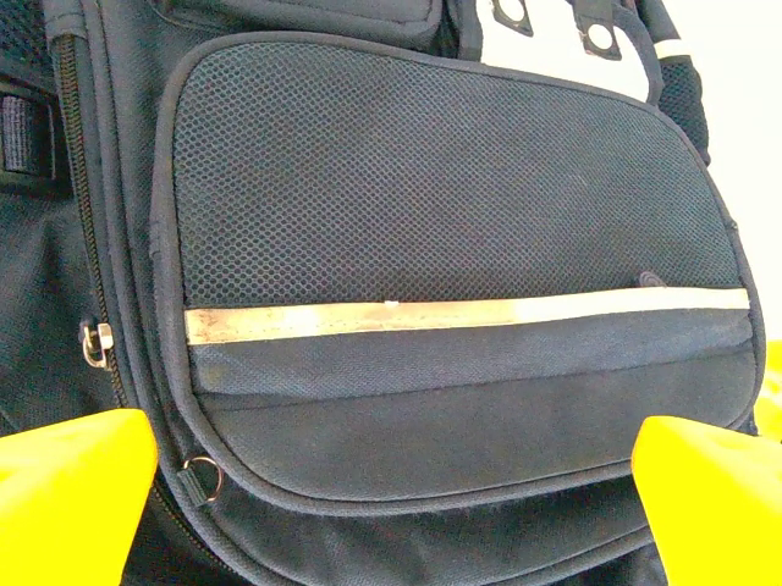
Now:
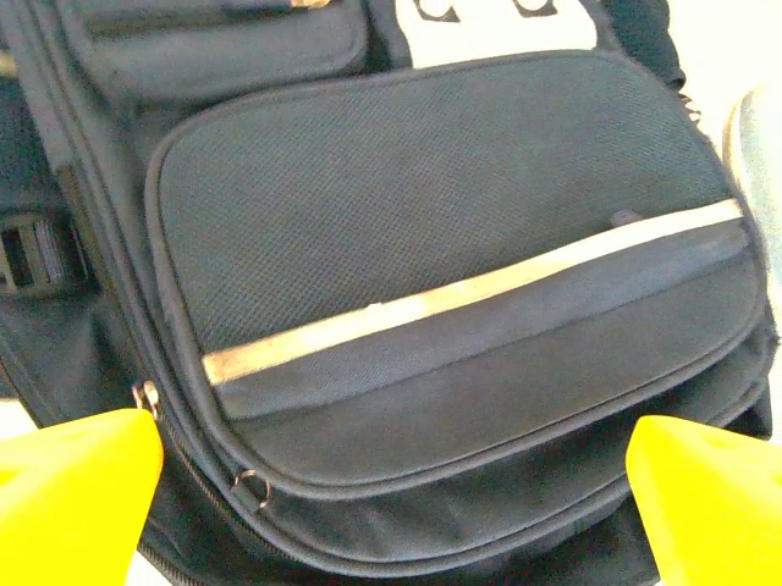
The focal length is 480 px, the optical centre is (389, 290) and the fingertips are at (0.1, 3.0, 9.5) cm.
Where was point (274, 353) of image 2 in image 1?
[271, 326]
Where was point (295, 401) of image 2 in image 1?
[282, 386]
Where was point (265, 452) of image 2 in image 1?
[235, 439]
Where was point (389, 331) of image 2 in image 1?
[400, 334]
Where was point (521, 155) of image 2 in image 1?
[563, 187]
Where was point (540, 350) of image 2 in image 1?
[549, 394]
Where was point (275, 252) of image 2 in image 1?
[294, 213]
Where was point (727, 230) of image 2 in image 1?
[736, 318]
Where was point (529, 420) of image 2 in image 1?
[529, 467]
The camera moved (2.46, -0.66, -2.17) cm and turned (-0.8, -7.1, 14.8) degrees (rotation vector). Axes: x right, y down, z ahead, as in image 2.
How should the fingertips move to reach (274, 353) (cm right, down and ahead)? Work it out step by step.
Same point in image 1: (271, 326)
Lens distortion: small
Corrected for the turn = (271, 326) rotated by (0.8, 7.1, -14.8) degrees = (344, 339)
Shift in x = 344 - 274 = 70 px
Pixels from centre = 344 - 389 = -45 px
Depth = (focal length * move right - pixels from centre * move ahead) / shift = (480 * 2.46 - (-45) * (-2.17)) / 70 = (1180.8 - 97.65) / 70 = 1083.15 / 70 = 15.5 cm
Right of the camera = (x - centre x) * depth / focal length = (274 - 389) * 15.5 / 480 = -3.7 cm
Down from the camera = (y - centre y) * depth / focal length = (353 - 290) * 15.5 / 480 = 2.0 cm
Offset = (right, down, depth) - fingertips = (-3.7, 2.0, 15.5) - (0.1, 3.0, 9.5) = (-3.8, -1.0, 6.0) cm
If I closed now, would that point be between the fingertips? no
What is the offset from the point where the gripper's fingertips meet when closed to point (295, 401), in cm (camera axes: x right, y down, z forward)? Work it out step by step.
Same point in image 1: (282, 386)
Lens distortion: small
Corrected for the turn = (282, 386) rotated by (0.8, 7.1, -14.8) degrees = (369, 394)
Shift in x = 369 - 295 = 74 px
Pixels from centre = 369 - 389 = -20 px
Depth = (focal length * move right - pixels from centre * move ahead) / shift = (480 * 2.46 - (-20) * (-2.17)) / 74 = (1180.8 - 43.4) / 74 = 1137.4 / 74 = 15.4 cm
Right of the camera = (x - centre x) * depth / focal length = (295 - 389) * 15.4 / 480 = -3.0 cm
Down from the camera = (y - centre y) * depth / focal length = (401 - 290) * 15.4 / 480 = 3.6 cm
Offset = (right, down, depth) - fingertips = (-3.0, 3.6, 15.4) - (0.1, 3.0, 9.5) = (-3.1, 0.6, 5.9) cm
If I closed now, would that point be between the fingertips? no
